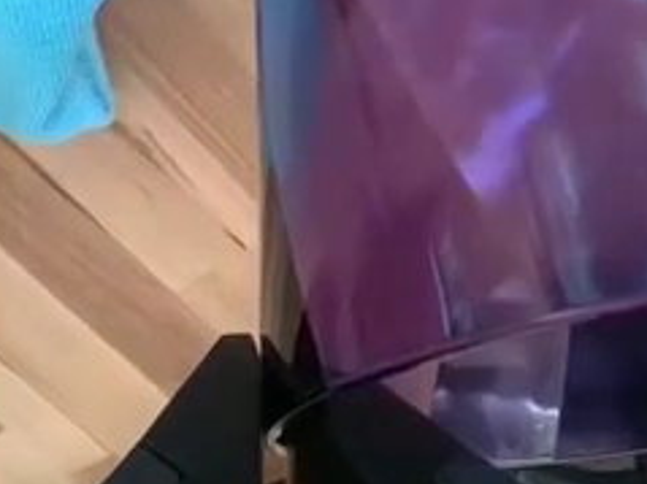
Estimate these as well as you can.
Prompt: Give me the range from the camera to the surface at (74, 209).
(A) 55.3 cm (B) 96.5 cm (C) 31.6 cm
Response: C

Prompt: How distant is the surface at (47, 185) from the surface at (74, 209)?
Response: 1.3 cm.

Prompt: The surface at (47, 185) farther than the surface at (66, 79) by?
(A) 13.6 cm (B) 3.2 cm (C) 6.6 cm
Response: C

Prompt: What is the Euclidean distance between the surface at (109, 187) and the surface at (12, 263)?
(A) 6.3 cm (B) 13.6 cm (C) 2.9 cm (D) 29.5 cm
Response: A

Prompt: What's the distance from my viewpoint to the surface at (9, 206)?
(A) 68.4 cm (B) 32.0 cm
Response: B

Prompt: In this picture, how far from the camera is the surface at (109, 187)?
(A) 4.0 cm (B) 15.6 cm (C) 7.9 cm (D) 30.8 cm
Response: D

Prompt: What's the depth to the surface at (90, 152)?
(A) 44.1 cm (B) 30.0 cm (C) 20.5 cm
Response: B

